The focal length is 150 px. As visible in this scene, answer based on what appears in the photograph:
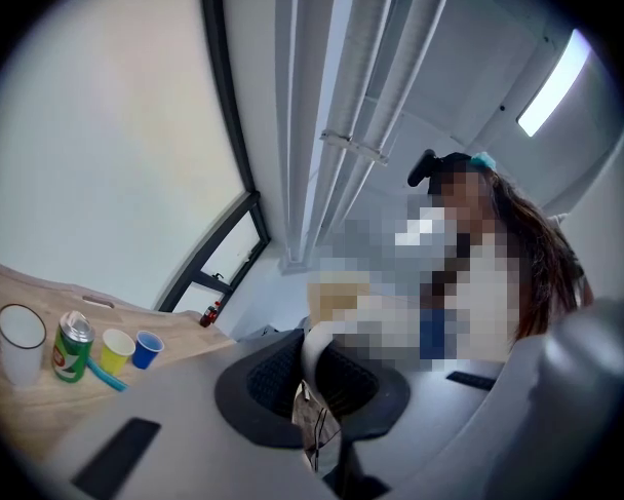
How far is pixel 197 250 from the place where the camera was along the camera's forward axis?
0.932m

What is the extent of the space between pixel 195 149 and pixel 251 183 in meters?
0.539

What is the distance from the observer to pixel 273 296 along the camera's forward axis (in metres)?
2.176

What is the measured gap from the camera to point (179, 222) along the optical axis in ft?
2.476

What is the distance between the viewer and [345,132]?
0.775 m

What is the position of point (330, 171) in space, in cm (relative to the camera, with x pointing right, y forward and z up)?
(13.6, 103.3, 55.0)

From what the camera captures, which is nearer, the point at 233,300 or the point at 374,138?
the point at 374,138

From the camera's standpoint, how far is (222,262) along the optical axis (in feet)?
4.076

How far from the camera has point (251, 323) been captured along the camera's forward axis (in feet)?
5.675

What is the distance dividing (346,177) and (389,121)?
0.497 m

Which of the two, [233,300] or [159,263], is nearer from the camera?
[159,263]

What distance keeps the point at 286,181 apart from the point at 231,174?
41.4 centimetres

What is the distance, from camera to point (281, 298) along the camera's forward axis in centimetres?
220.9

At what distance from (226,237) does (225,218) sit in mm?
183

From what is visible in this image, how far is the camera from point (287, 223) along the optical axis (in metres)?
1.539

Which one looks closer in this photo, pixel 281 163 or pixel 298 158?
pixel 281 163

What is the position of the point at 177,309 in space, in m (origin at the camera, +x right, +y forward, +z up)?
(-0.966, 0.853, -0.425)

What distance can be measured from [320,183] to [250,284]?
1.225m

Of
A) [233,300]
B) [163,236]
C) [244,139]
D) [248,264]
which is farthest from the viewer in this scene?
[248,264]

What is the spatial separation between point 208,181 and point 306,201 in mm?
821

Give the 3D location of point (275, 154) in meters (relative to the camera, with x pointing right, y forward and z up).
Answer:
(-0.221, 0.869, 0.595)

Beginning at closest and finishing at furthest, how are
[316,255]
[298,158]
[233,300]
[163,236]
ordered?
[163,236] < [298,158] < [233,300] < [316,255]

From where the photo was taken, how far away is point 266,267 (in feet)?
5.642
